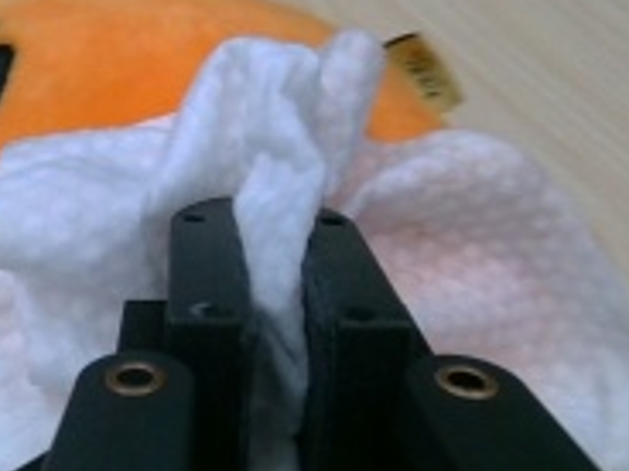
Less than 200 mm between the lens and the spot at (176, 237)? Yes.
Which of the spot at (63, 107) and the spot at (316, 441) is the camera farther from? The spot at (63, 107).
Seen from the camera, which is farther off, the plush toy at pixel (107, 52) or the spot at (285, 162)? The plush toy at pixel (107, 52).
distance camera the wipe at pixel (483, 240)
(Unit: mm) 120 mm.
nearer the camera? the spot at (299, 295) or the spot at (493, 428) The spot at (493, 428).
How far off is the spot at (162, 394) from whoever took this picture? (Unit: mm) 65 mm.
